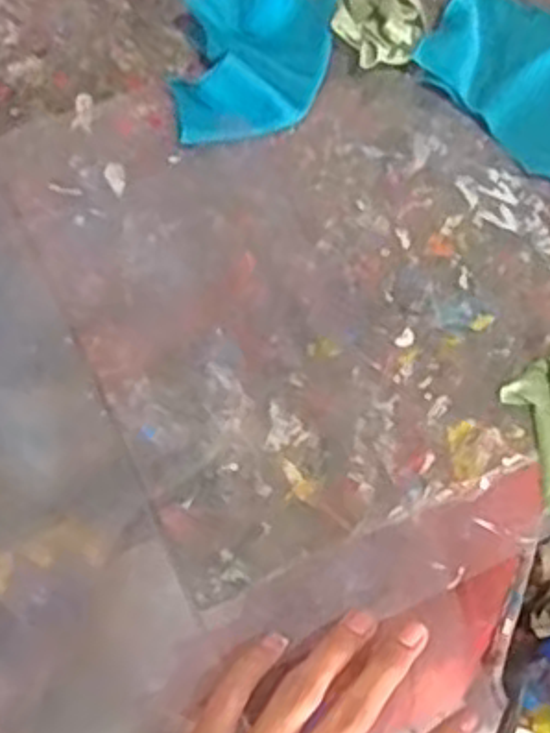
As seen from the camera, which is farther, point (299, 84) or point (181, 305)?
point (299, 84)

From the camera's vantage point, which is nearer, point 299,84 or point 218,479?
point 218,479

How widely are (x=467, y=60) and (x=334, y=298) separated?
15.4 cm

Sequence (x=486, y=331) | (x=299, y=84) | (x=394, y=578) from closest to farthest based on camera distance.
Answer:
(x=394, y=578) → (x=486, y=331) → (x=299, y=84)

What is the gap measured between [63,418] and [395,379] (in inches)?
6.11

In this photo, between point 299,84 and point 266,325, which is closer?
point 266,325

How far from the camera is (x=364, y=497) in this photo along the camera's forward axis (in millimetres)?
461

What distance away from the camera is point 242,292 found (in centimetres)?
51.4

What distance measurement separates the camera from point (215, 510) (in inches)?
18.31

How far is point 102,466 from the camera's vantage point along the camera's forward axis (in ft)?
1.577

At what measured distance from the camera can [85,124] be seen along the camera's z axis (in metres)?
0.566

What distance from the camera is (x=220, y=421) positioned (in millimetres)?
483

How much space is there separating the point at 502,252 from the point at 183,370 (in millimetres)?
168

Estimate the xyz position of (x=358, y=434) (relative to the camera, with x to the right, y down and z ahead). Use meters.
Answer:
(0.039, 0.032, 0.477)

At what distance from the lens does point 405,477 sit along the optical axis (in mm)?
465

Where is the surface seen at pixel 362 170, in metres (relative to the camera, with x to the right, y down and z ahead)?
(0.045, -0.098, 0.545)

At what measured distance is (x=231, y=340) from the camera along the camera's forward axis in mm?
503

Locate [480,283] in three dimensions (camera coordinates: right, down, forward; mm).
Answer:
(101, -40, 513)

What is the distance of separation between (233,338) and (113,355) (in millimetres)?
57

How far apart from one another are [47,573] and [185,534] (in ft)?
1.661

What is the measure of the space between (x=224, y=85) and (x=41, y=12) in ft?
0.399

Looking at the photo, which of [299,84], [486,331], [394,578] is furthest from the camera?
[299,84]

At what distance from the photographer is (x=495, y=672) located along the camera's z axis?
81.5cm
